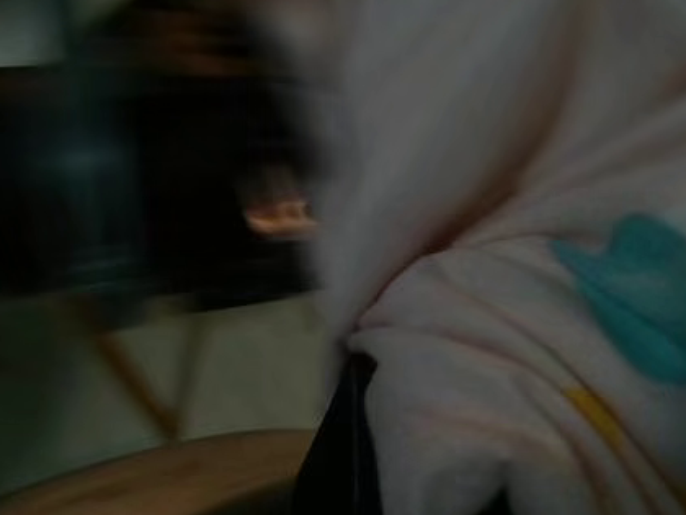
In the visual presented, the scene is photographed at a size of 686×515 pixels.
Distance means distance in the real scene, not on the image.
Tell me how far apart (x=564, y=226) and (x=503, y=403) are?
2.3 cm

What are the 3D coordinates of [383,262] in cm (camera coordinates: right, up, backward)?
(0.5, -0.1, -9.0)

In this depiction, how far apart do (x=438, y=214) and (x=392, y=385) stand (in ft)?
0.085

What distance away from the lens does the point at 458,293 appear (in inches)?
3.01

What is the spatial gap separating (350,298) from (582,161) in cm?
3.4

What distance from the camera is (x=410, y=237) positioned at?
0.089 meters

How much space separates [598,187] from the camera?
0.075m

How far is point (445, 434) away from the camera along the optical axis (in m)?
0.066

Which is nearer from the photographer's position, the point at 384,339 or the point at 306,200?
the point at 384,339

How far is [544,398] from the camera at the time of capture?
0.065 m

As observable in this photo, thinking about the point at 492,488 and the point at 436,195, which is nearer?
the point at 492,488

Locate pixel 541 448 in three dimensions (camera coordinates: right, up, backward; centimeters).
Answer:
(1.9, -1.8, -6.3)

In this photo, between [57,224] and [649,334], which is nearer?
[649,334]

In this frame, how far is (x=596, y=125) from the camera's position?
0.080 metres

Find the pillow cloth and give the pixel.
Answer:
(611,203)

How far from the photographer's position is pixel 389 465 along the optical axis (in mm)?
67

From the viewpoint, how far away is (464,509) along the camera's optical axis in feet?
0.205
